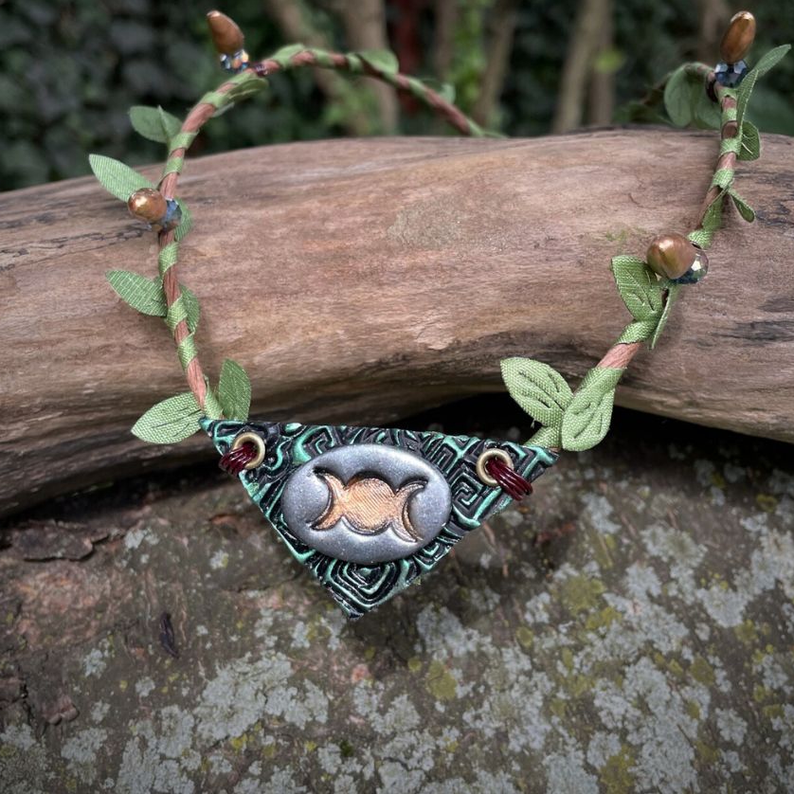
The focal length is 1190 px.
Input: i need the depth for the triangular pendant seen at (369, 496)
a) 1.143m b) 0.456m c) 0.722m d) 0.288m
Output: d
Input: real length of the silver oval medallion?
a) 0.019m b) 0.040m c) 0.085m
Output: b
